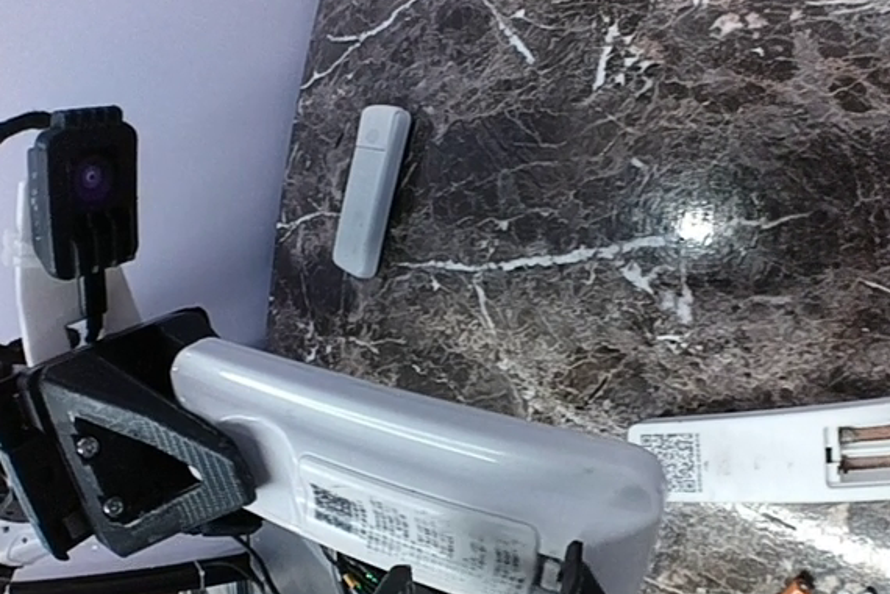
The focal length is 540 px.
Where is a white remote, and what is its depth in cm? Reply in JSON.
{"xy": [383, 133], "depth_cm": 38.3}
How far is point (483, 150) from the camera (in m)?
0.328
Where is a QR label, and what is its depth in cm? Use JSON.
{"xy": [678, 450], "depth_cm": 20.8}
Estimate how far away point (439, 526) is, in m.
0.102
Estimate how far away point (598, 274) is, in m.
0.265
